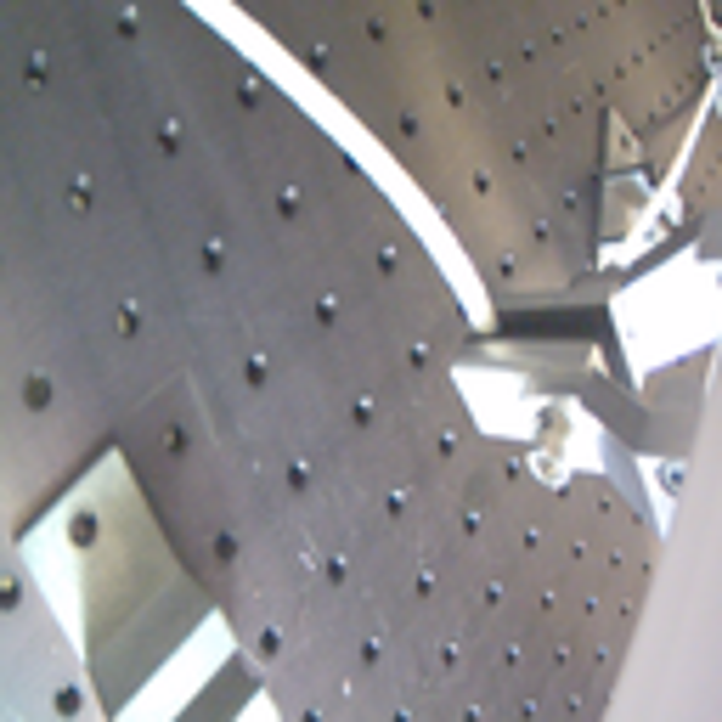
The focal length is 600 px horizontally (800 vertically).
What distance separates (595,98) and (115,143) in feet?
0.697

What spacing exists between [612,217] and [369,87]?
0.131 m

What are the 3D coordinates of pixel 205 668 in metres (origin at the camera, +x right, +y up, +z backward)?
(-0.033, -0.049, -0.120)

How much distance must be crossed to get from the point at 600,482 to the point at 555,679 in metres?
0.068

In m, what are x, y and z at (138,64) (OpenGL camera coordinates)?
(-0.053, 0.055, -0.132)

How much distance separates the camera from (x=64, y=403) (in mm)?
123

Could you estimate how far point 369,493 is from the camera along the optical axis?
0.174 m

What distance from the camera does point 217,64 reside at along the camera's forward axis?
14.5 centimetres

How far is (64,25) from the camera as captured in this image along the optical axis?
12.1cm

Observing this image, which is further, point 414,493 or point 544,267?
point 544,267

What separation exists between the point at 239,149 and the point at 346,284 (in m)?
0.042

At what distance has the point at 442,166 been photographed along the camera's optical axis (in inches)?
7.57

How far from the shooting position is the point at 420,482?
186mm

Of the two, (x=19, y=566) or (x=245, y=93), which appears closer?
(x=19, y=566)

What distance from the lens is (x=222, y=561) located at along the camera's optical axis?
146mm

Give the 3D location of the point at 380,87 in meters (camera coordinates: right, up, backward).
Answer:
(0.007, 0.064, -0.177)

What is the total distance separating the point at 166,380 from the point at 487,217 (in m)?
0.121

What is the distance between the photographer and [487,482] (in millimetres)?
205

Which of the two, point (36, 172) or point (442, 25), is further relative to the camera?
point (442, 25)

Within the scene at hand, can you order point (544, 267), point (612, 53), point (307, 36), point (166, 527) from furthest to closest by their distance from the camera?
point (612, 53)
point (544, 267)
point (307, 36)
point (166, 527)

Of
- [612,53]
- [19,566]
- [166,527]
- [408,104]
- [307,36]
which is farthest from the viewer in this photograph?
[612,53]

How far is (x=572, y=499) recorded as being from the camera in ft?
0.776

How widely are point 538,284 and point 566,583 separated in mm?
95
